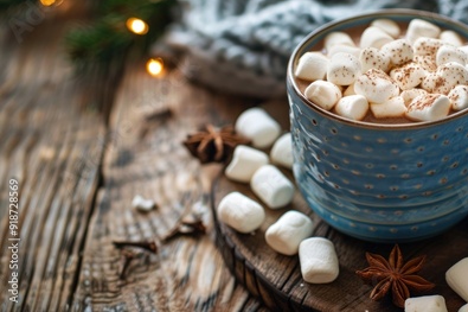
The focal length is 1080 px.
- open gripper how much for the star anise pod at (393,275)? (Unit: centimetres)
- Roughly 3.5 cm.
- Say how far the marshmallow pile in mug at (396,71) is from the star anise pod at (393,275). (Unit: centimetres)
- Roughly 9.2 cm.
